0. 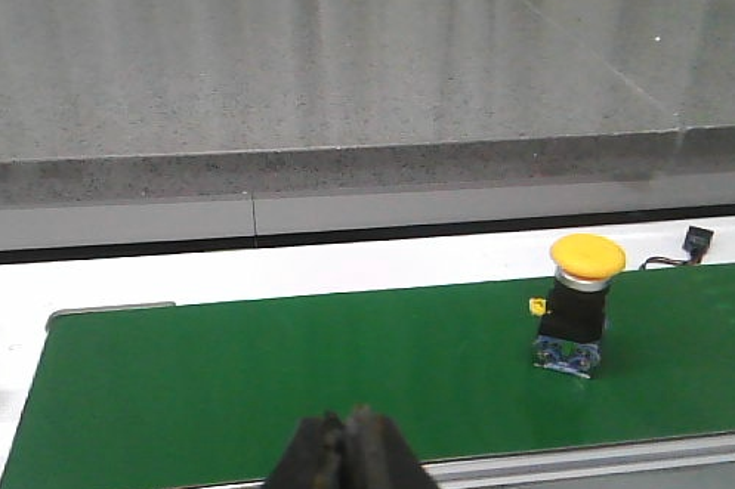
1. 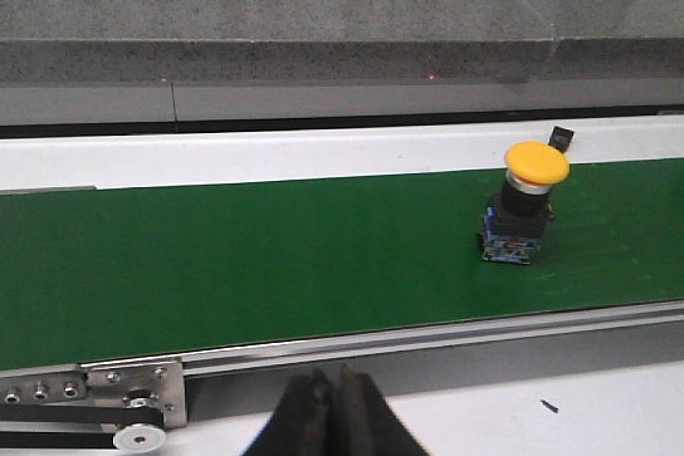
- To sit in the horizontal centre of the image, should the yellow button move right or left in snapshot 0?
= left
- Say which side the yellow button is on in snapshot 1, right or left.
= right
